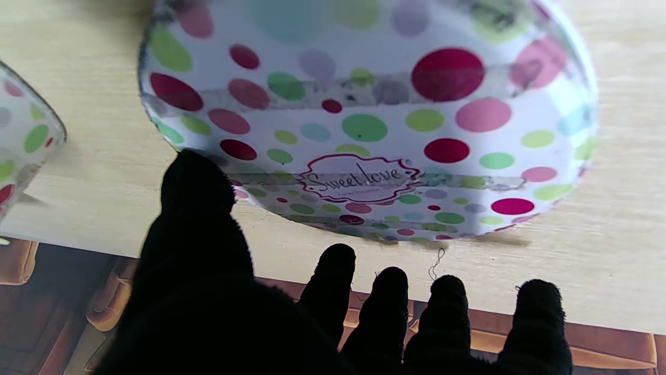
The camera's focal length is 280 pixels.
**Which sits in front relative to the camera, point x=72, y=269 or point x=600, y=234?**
point x=600, y=234

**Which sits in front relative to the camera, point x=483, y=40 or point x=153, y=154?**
point x=483, y=40

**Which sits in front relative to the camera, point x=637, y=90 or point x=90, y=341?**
point x=637, y=90

